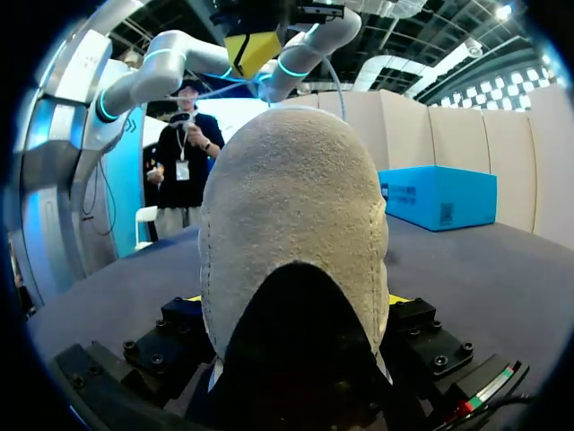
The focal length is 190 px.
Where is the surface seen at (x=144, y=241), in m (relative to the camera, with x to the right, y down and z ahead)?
(-1.967, 0.256, 1.799)

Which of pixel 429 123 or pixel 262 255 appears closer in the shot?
pixel 262 255

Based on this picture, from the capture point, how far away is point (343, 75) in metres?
3.880

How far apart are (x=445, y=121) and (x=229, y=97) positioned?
2.528 m

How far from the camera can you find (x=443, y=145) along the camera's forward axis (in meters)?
1.653

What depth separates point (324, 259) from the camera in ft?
0.200

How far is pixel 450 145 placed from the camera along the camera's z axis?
5.197 feet

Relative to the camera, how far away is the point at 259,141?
0.067 m

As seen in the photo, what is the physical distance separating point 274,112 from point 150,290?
229mm

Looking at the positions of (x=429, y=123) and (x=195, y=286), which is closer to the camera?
(x=195, y=286)

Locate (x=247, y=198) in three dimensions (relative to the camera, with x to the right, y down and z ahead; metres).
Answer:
(-0.019, -0.008, 0.065)

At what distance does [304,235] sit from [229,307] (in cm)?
3.7

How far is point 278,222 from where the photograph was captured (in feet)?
0.206

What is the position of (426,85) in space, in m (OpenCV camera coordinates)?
(3.330, -3.546, 3.135)

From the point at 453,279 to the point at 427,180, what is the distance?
0.873 ft

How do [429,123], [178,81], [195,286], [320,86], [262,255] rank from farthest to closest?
[320,86], [429,123], [178,81], [195,286], [262,255]

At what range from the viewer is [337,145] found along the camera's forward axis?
68mm

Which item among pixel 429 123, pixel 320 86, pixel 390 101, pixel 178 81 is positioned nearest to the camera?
pixel 178 81

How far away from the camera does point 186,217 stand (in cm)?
95.6

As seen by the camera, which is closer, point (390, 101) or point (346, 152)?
point (346, 152)

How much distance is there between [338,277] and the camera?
0.060 metres

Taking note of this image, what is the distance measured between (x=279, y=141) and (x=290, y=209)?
26 millimetres

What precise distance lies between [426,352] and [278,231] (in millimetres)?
69
